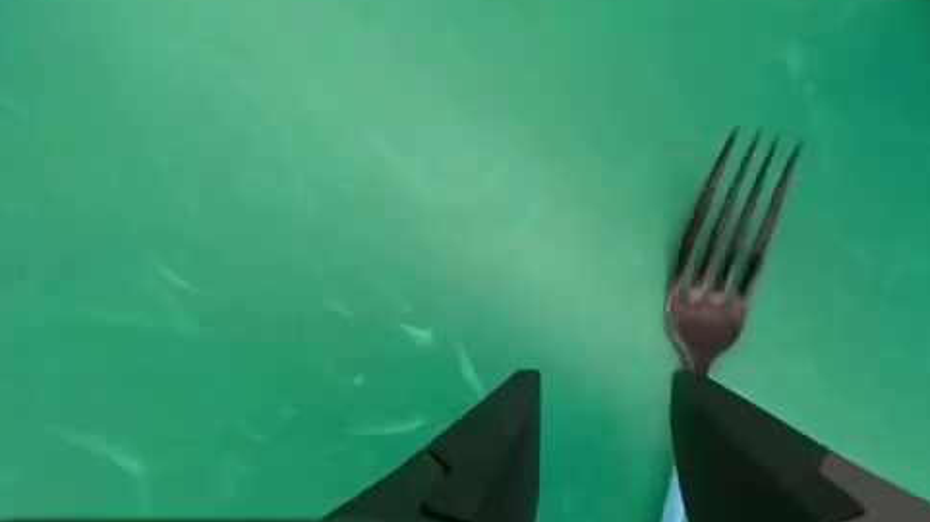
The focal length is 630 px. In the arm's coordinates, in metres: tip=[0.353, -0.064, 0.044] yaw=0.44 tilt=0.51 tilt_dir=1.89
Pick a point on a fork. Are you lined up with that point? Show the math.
Fork: pixel (714, 279)
Where the gripper would land: (579, 392)
Gap right in the picture ≈ 0.035 m
Gap up in the picture ≈ 0.029 m
Picture right, in the arm's axes = (cos(yaw), sin(yaw)) = (cos(0.44), sin(0.44)) = (0.905, 0.426)
Picture up, in the arm's axes = (-sin(yaw), cos(yaw)) = (-0.426, 0.905)
Move = gap right × picture right + gap up × picture up = 0.035 × (0.905, 0.426) + 0.029 × (-0.426, 0.905) = (0.019, 0.041) m
Target = tip + move = (0.353, -0.064) + (0.019, 0.041) = (0.372, -0.023) m
Length of the move = √(0.019² + 0.041²) = 0.045 m
Lined up (within 0.02 m)? 0.045 ≥ 0.02, so no
